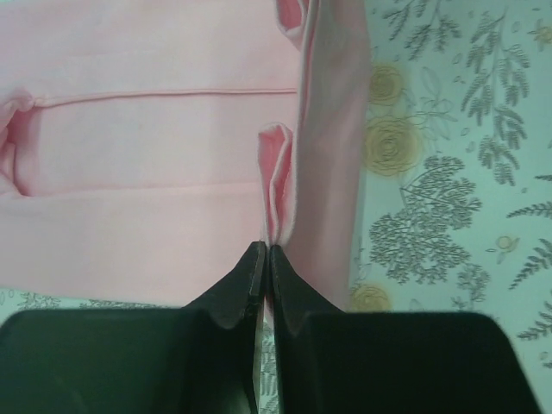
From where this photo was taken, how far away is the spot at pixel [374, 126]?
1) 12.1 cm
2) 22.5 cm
2
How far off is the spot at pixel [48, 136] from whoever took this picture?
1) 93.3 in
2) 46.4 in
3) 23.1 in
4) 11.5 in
4
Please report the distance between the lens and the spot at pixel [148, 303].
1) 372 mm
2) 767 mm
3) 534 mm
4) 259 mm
4
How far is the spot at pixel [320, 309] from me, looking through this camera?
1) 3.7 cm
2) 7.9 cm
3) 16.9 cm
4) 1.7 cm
2
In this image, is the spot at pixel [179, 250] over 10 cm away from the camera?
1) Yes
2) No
1
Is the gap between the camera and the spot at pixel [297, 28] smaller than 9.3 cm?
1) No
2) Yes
1
